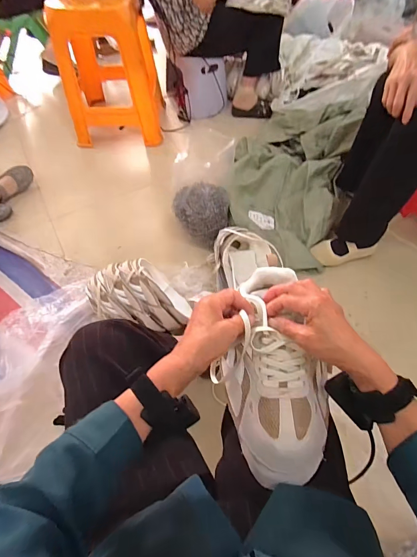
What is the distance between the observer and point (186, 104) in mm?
1560

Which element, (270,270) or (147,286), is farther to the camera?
(147,286)

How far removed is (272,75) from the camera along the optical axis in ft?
5.12

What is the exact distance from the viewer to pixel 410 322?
1.04 m

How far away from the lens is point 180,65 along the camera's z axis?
1457 mm

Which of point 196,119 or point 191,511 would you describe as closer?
point 191,511

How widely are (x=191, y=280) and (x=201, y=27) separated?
3.441 ft

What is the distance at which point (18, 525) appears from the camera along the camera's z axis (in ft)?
0.82

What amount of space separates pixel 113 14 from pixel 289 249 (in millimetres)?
1029

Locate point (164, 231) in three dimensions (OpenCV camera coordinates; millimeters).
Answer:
(-167, -173, 1220)

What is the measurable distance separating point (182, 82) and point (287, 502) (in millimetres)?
1648

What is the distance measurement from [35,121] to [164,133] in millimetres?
679

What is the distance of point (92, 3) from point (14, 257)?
0.93 metres

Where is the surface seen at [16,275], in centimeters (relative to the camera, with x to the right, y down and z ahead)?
(-63.9, -0.8, 108.6)

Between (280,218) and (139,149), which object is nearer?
(280,218)

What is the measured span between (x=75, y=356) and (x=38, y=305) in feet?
1.96

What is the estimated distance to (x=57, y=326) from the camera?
901 millimetres

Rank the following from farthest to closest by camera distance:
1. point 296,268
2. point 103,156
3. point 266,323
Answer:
point 103,156, point 296,268, point 266,323

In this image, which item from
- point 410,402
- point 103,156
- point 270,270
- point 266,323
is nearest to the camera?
point 410,402

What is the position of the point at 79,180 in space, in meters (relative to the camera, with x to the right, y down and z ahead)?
(-0.541, -0.408, 1.377)

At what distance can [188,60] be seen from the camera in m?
1.44

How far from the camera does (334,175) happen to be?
1224 mm

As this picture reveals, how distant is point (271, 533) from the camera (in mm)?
329
